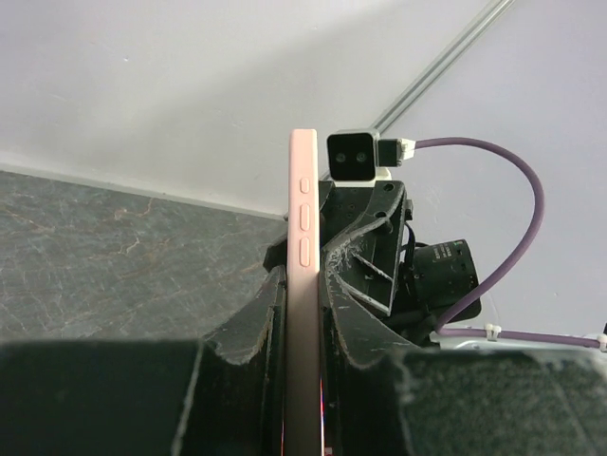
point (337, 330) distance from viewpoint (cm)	8.5
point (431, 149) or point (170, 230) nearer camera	point (170, 230)
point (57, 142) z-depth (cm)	52.7
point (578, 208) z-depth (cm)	68.8
